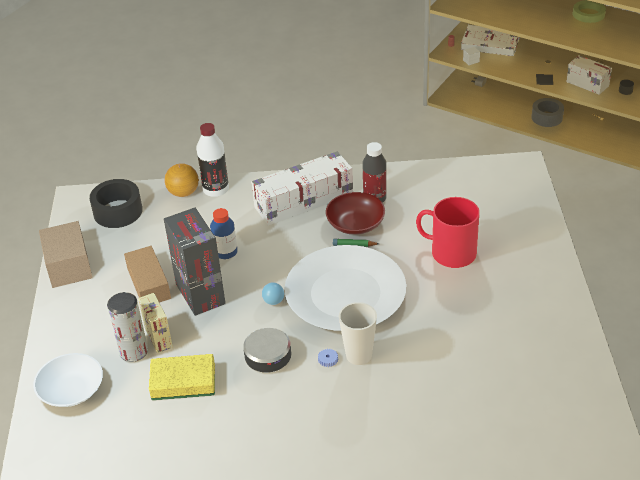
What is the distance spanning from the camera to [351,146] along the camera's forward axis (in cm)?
382.5

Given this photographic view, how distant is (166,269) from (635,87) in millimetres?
2112

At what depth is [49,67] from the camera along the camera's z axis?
14.093 feet

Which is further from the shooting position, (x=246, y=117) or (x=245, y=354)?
(x=246, y=117)

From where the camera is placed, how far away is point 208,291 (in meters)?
2.031

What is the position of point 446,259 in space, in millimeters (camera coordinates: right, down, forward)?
(246, 38, 2109)

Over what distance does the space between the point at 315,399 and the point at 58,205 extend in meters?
0.780

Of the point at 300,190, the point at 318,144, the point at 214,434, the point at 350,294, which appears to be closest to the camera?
the point at 214,434

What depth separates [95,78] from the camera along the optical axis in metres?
4.222

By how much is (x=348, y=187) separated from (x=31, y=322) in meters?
0.699

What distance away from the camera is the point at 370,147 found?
2.199m

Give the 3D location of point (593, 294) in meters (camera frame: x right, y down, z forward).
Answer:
(0.816, 0.163, 3.233)

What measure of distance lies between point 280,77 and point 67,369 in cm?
239.2

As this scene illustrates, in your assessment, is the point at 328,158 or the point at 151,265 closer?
the point at 151,265

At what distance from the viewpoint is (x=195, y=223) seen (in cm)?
198.8

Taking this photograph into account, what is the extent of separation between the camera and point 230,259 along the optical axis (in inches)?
85.26

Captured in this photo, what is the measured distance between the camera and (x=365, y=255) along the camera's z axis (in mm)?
2134
